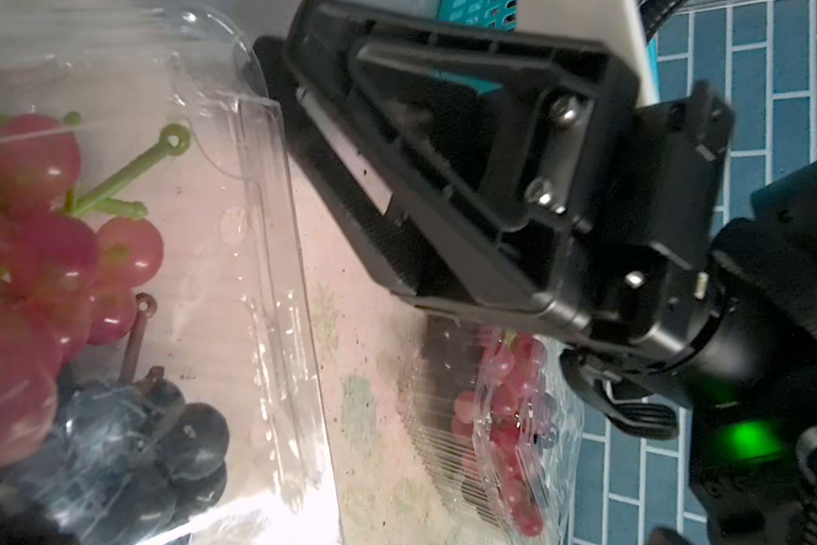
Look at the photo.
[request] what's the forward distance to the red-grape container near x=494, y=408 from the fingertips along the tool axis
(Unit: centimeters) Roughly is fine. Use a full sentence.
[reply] Depth-wise, along the approach, the red-grape container near x=494, y=408 lies in front of the fingers by 17 cm.
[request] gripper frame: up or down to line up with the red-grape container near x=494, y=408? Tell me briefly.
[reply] Shift down.
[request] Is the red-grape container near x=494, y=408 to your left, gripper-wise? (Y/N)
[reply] N
